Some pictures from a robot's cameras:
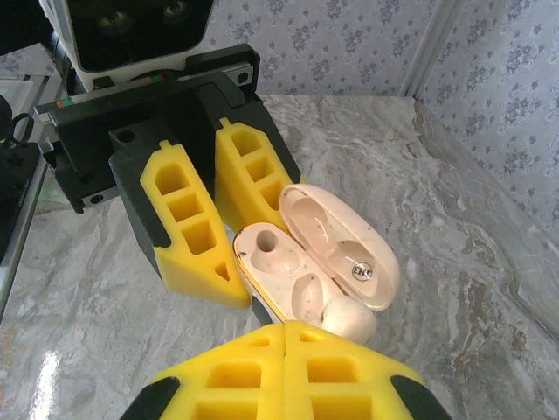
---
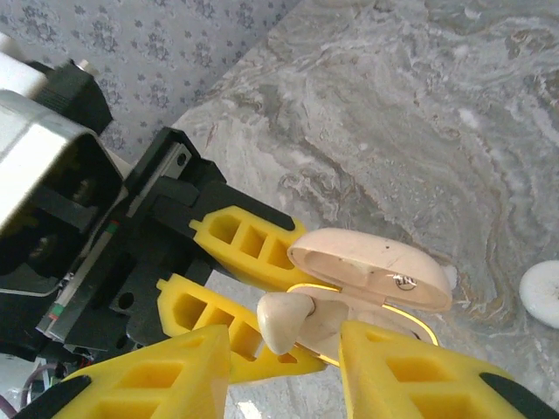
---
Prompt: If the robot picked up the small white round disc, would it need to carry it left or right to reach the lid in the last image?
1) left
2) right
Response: 1

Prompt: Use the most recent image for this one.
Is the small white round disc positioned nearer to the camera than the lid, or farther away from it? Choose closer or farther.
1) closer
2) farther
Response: 2

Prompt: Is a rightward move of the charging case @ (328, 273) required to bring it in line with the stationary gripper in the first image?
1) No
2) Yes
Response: 1

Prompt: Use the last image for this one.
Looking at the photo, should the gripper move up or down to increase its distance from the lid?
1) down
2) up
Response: 1

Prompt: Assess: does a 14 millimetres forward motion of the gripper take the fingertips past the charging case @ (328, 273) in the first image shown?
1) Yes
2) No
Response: 2

